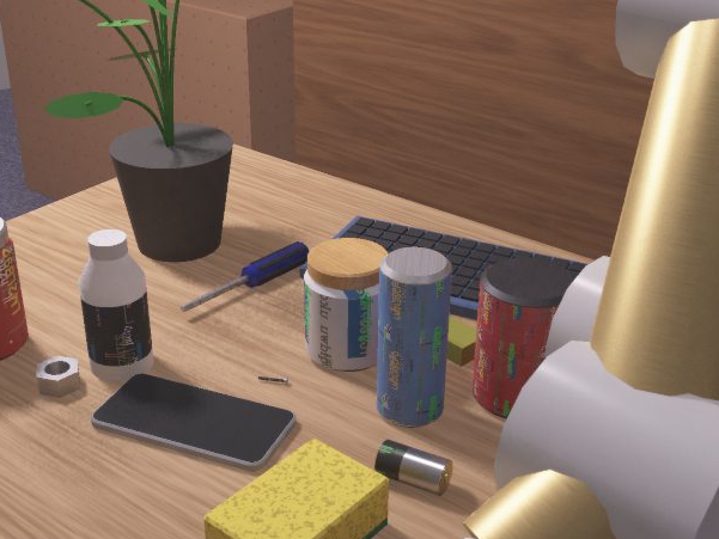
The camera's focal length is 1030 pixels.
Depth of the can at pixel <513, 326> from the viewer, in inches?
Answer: 30.0 inches
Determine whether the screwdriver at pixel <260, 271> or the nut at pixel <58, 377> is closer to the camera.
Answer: the nut
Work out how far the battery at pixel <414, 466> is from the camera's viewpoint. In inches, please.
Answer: 28.3 inches
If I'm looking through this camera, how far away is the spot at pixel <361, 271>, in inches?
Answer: 32.2 inches
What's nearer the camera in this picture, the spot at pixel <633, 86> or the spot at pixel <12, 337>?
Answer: the spot at pixel <12, 337>
